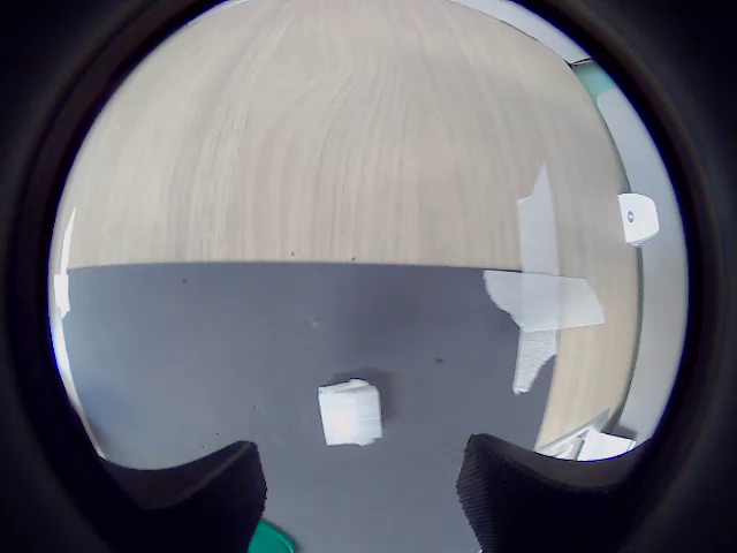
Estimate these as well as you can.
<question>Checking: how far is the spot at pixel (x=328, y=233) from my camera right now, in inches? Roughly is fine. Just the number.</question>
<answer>6</answer>
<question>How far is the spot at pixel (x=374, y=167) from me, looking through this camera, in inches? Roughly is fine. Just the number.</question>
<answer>6</answer>
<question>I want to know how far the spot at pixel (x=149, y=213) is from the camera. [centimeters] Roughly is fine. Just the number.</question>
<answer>12</answer>
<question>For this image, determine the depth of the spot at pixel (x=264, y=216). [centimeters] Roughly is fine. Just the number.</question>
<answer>14</answer>
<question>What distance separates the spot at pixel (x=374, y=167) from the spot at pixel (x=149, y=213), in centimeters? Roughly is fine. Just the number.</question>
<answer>12</answer>
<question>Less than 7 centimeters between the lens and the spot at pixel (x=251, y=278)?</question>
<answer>No</answer>
